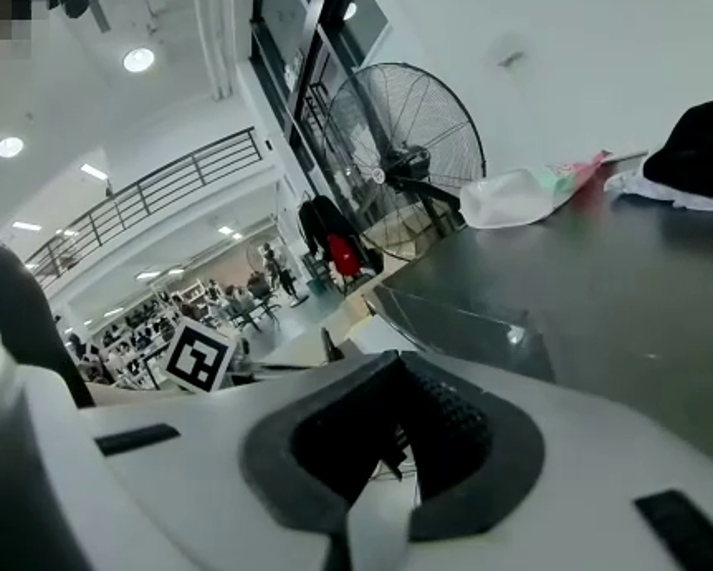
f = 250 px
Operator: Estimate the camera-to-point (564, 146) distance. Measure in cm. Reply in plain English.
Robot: I'd say 52.8 cm.
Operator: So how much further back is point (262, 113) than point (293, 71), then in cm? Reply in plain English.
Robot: It's 161.1 cm farther away.
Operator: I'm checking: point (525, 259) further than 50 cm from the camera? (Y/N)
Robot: N
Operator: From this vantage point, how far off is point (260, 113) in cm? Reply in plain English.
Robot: Looks like 383.3 cm.
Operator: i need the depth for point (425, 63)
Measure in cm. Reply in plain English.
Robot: Maybe 75.4 cm.
